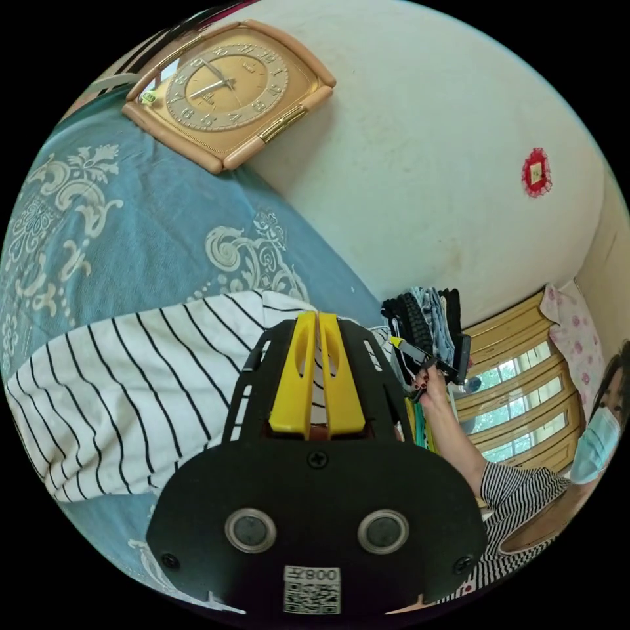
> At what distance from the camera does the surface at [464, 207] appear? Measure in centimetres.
That's 63.5 cm.
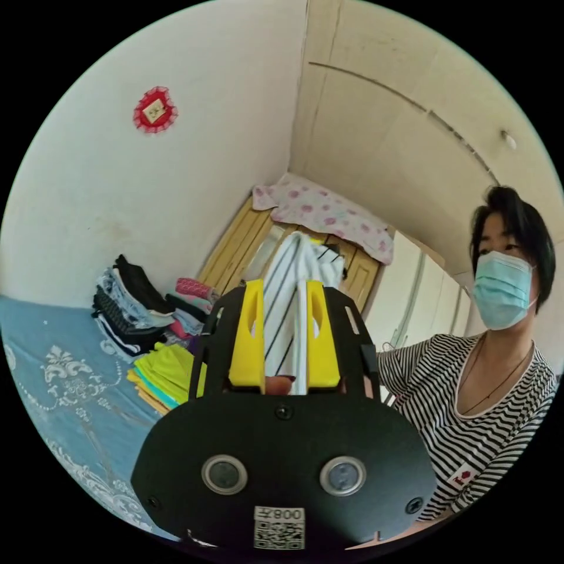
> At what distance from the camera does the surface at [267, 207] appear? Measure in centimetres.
That's 227.7 cm.
